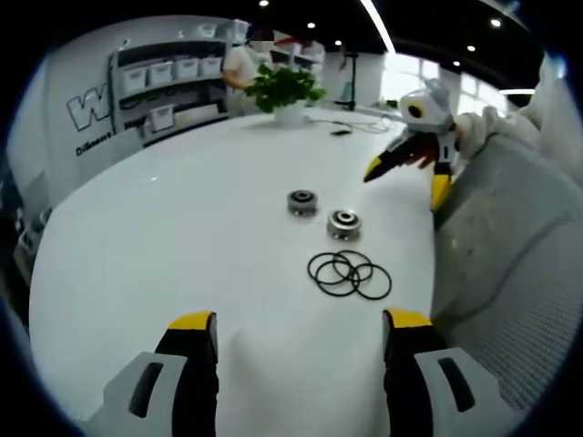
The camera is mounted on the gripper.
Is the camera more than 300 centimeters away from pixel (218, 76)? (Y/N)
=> N
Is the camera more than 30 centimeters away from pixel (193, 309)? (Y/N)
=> N
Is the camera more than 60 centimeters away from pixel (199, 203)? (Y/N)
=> N
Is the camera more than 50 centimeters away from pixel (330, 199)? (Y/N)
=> N
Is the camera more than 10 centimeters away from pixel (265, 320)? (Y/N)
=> Y
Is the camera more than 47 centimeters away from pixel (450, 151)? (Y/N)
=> N
